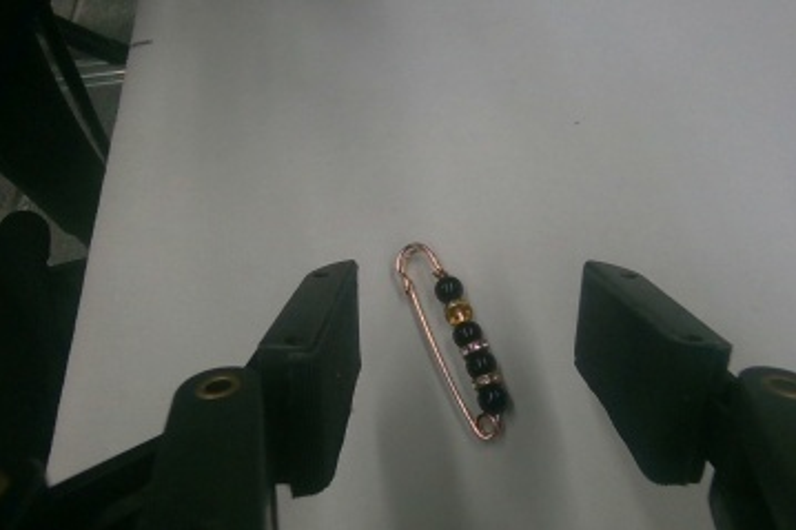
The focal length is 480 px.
the pin width across (millimeters): 14
the pin length estimate (millimeters): 57
the pin camera range (millimeters): 119
